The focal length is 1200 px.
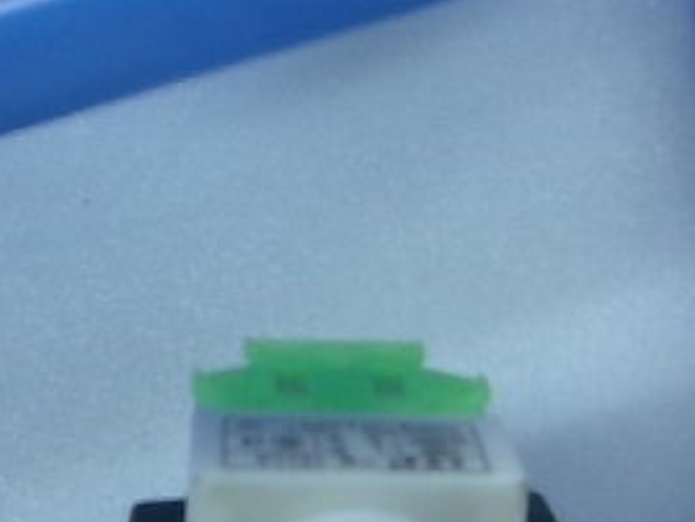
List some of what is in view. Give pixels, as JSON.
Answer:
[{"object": "blue bin", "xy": [189, 24]}]

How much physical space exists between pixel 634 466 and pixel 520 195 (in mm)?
70

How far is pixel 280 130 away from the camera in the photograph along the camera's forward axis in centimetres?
24.0

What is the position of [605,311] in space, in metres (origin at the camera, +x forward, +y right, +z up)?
(0.266, 0.055, -0.010)

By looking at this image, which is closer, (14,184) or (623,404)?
(14,184)

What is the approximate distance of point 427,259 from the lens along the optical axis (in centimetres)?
25.5

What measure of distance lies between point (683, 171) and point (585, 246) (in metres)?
0.03

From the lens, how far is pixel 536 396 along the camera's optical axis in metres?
0.27

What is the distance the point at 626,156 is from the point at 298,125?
0.07 meters

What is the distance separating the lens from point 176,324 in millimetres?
248

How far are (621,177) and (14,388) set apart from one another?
13.4cm

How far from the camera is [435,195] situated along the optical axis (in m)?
0.25

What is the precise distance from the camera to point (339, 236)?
0.25m

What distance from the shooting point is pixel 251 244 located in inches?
9.70

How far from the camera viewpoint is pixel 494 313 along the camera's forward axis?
0.857 feet

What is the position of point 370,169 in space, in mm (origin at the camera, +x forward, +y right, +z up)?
(246, 5, 19)
